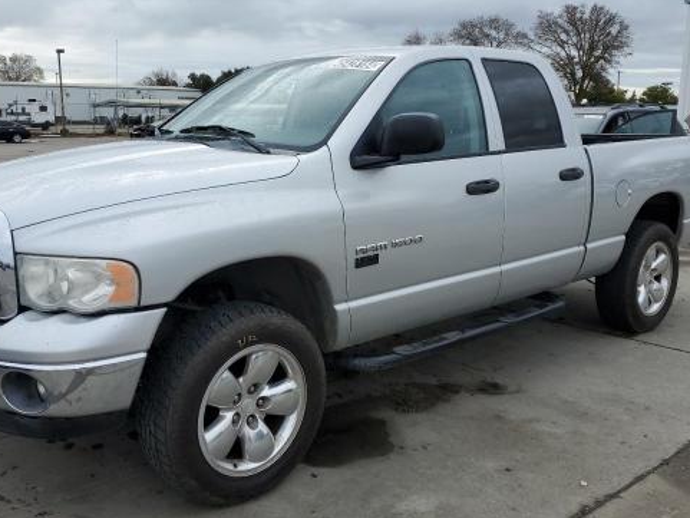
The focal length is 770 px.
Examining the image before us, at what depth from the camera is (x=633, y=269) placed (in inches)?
212

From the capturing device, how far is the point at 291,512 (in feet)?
10.5

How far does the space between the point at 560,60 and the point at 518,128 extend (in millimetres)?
56874

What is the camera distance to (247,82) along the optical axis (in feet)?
14.9

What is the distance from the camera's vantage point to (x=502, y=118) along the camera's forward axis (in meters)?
4.37

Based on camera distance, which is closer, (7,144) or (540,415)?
(540,415)

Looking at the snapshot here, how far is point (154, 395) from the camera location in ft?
9.56

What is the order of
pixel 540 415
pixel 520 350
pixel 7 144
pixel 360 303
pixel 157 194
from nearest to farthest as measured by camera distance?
pixel 157 194 < pixel 360 303 < pixel 540 415 < pixel 520 350 < pixel 7 144

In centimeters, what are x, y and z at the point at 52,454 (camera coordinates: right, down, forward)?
(-143, 95, 369)

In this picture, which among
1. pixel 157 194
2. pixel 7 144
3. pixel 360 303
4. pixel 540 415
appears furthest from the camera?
pixel 7 144

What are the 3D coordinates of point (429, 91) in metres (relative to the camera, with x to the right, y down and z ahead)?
(0.44, -0.88, 4.03)

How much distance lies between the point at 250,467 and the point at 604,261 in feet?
9.91

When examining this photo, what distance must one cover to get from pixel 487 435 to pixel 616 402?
36.9 inches

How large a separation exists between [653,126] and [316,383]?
8521 millimetres

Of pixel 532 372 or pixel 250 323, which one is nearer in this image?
pixel 250 323

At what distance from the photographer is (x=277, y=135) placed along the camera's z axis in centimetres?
371

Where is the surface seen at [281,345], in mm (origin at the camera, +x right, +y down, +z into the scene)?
(-263, 358, 3195)

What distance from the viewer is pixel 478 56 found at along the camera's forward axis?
14.4 ft

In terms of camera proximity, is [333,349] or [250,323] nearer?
[250,323]

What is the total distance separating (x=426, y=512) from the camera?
3201mm

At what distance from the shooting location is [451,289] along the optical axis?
401 centimetres

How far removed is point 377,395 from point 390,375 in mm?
349

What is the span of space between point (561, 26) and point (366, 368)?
59.3m
